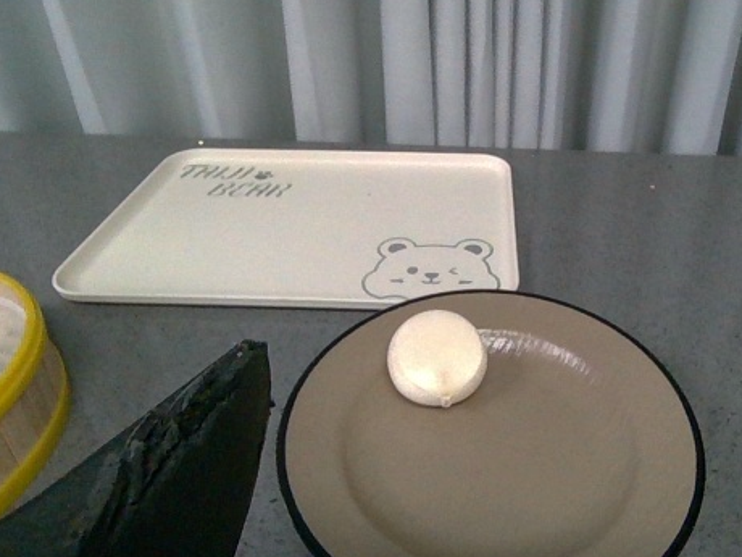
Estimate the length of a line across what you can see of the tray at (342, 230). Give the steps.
Physical span ≈ 38.0 cm
Edges: (100, 224), (514, 232)
Span in the image = sqrt((514 - 100)^2 + (232 - 224)^2) = 414 px
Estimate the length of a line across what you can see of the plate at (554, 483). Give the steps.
Physical span ≈ 22.1 cm
Edges: (278, 441), (700, 445)
Span in the image = sqrt((700 - 278)^2 + (445 - 441)^2) = 422 px
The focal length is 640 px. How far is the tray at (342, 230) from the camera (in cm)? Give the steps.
Distance from the camera = focal length * physical span / span in the image = 640 * 38.0 / 414 = 58.7 cm
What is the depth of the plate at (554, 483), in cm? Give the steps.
Distance from the camera = focal length * physical span / span in the image = 640 * 22.1 / 422 = 33.5 cm
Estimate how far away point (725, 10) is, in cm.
65.6
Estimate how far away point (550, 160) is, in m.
0.740
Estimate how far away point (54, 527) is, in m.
0.062
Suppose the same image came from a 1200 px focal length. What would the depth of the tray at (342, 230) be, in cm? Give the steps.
Distance from the camera = focal length * physical span / span in the image = 1200 * 38.0 / 414 = 110.1 cm
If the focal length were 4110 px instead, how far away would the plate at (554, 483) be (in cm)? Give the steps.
Distance from the camera = focal length * physical span / span in the image = 4110 * 22.1 / 422 = 215.2 cm
